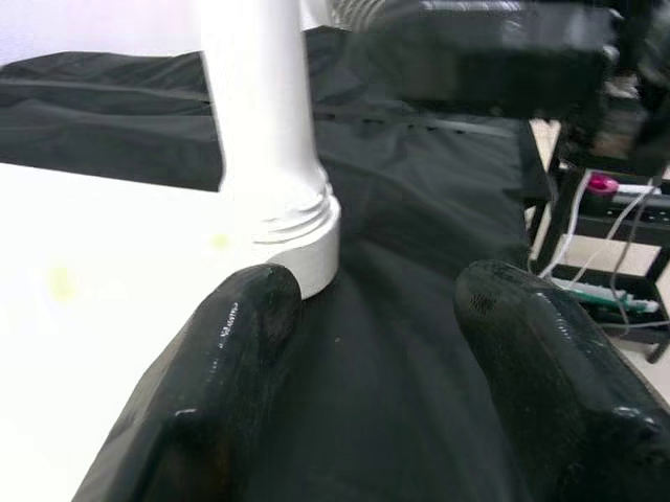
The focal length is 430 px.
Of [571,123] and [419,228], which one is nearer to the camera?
[571,123]

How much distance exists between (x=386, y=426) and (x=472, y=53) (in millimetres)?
117

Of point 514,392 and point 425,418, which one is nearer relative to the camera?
point 514,392

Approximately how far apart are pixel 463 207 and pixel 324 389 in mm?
142

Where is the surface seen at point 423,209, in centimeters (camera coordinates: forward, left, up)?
(24.8, -4.9, 2.2)

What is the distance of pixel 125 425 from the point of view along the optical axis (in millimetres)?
58

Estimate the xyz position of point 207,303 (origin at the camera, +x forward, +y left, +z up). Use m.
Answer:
(0.076, 0.023, -0.010)

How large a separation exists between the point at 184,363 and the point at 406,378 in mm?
115

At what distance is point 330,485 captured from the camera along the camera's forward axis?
131 mm

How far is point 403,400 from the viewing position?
15.3 centimetres

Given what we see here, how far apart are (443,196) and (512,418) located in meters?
0.199

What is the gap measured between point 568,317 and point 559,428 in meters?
0.017

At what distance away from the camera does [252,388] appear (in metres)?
0.066

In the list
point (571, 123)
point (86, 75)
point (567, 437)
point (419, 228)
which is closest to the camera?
point (567, 437)

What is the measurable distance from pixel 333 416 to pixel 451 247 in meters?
0.110

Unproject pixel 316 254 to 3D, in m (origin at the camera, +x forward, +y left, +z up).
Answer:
(0.180, 0.009, -0.003)

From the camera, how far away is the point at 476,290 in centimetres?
8.9

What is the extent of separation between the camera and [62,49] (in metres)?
0.517

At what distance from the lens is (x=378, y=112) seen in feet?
1.180

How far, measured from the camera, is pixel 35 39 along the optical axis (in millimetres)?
489

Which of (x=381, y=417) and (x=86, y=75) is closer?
(x=381, y=417)

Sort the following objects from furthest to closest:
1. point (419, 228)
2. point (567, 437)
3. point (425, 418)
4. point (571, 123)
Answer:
point (419, 228) → point (425, 418) → point (571, 123) → point (567, 437)

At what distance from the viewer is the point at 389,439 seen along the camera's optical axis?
14.1 cm
